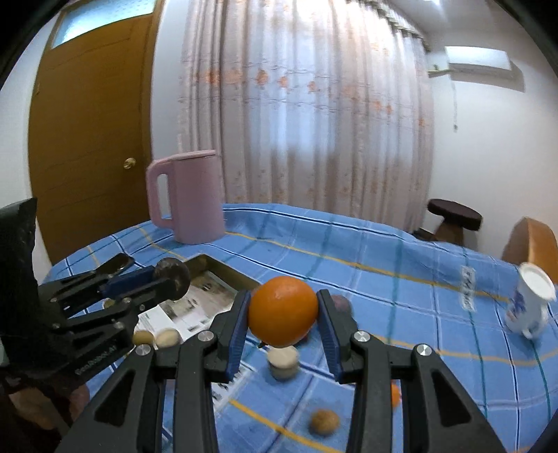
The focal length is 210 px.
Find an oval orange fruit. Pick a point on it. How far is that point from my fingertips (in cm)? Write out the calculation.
Where the fingertips would meet: at (283, 298), depth ~ 12.9 cm
Oval orange fruit: at (283, 305), depth ~ 9.6 cm
Forward = object depth - fingertip depth = 9.6 - 12.9 = -3.3 cm
Right of the fingertips ~ 0.0 cm
Down from the fingertips ~ -0.6 cm
Total distance = sqrt(forward**2 + right**2 + down**2) = sqrt((-3.3)**2 + 0.0**2 + (-0.6)**2) = 3.4 cm
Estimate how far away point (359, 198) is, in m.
1.516
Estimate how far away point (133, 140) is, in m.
0.830
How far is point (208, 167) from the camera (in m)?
0.444
